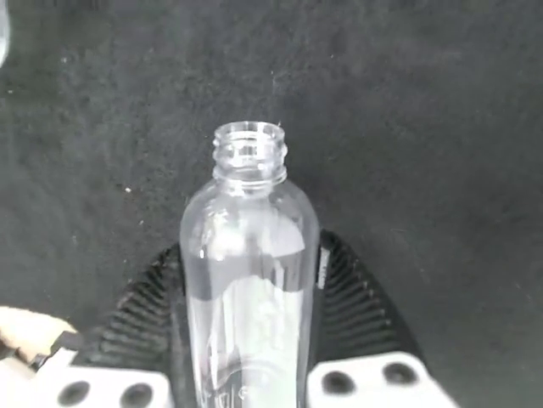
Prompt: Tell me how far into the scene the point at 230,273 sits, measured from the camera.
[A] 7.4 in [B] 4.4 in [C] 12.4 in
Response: B

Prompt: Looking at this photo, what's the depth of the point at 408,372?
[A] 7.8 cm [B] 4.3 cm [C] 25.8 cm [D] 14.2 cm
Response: A

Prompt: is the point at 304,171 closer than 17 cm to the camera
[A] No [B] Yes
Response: B

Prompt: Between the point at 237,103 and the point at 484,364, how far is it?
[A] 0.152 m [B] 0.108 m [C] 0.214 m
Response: A

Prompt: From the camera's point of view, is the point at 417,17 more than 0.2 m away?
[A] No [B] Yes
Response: A

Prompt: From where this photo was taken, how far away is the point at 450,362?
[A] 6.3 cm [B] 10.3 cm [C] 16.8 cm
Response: C

